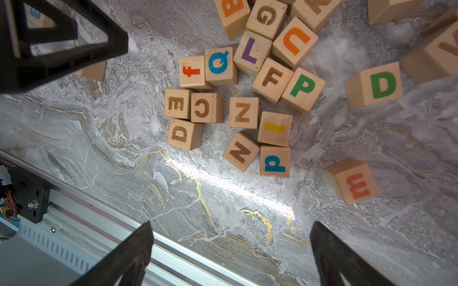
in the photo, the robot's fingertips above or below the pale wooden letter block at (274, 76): Below.
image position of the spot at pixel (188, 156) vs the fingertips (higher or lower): Higher.
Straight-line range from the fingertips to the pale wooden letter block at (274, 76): 13 cm.
